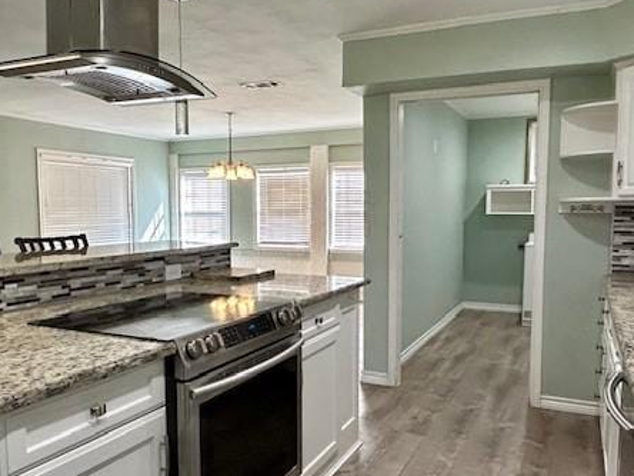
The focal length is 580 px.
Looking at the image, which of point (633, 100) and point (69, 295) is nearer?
point (69, 295)

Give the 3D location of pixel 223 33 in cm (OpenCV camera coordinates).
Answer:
(-60, -130, 370)

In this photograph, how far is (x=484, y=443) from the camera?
128 inches

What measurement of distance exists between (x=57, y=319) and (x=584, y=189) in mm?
3099

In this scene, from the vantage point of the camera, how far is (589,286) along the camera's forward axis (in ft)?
12.1

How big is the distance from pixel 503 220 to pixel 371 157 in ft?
11.3

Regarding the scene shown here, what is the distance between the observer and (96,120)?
7051 mm

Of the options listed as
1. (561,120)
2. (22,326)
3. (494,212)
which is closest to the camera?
(22,326)

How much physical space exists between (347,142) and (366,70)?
4341 millimetres

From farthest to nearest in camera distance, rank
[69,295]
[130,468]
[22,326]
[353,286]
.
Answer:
[353,286]
[69,295]
[22,326]
[130,468]

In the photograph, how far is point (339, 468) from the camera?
2917 millimetres

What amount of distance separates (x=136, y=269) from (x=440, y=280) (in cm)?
405

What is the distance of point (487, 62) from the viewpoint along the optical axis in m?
3.49

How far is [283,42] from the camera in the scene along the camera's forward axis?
3904mm

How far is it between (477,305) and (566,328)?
11.7 feet

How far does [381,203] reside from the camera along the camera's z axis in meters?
4.22

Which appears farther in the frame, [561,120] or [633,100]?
[561,120]

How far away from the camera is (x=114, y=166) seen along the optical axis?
26.9 feet

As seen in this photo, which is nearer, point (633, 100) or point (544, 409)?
point (633, 100)

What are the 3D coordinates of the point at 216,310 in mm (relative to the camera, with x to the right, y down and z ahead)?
(-387, 280, 2186)

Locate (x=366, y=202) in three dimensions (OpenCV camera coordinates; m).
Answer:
(0.36, -0.26, 4.24)

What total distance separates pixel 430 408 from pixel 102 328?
2.59 meters

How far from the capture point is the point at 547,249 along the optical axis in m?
3.77
